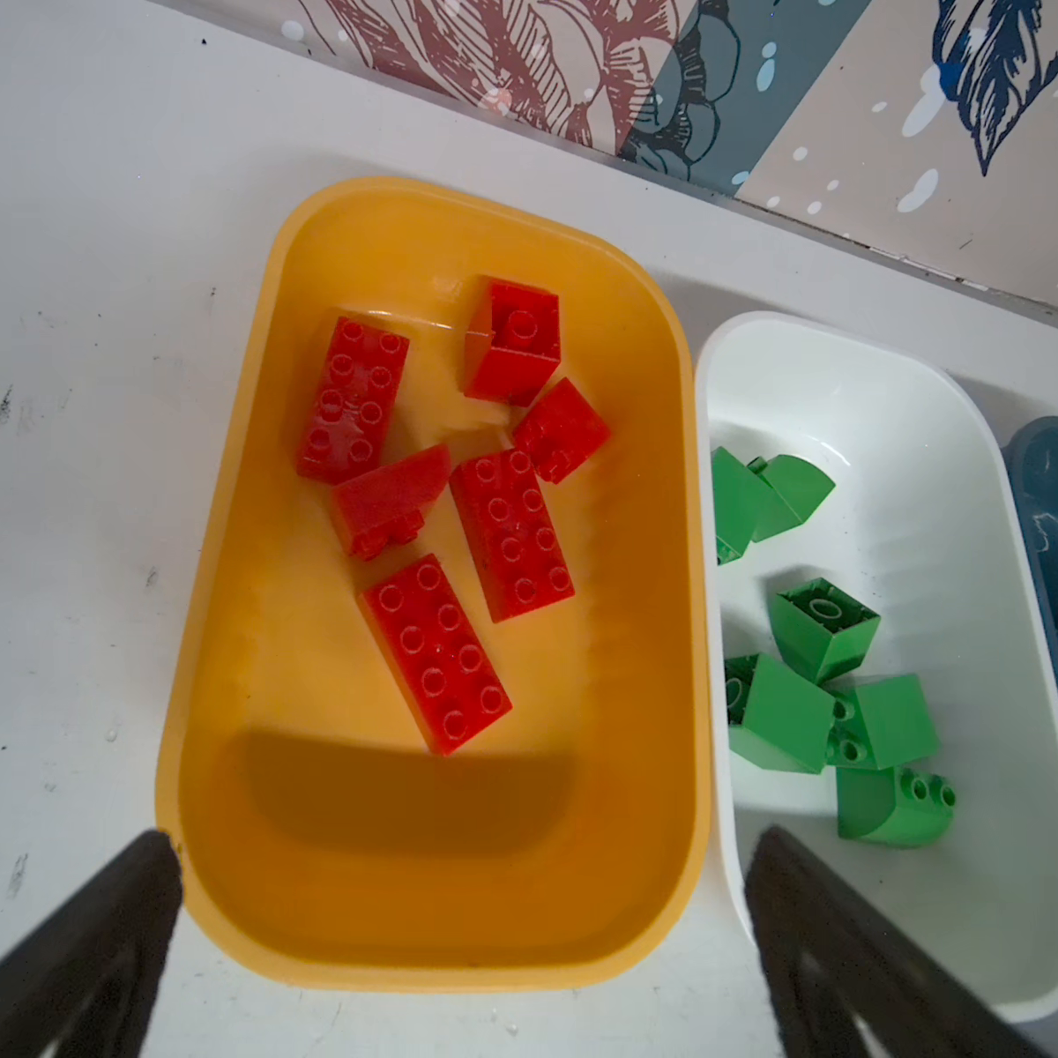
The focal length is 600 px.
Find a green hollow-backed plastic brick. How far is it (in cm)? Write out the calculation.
Position in the image: (895, 806)
Edges: (897, 768), (897, 846)
Span in pixels = 846 − 768 = 78 px
Actual span ≈ 3.4 cm
Depth = focal length × actual span / span in pixels = 600 × 3.4 / 78 = 26.2 cm
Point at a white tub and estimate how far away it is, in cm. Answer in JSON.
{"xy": [912, 534], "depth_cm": 30.0}
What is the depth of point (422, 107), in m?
0.33
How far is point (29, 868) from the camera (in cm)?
19.1
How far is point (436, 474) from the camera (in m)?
0.23
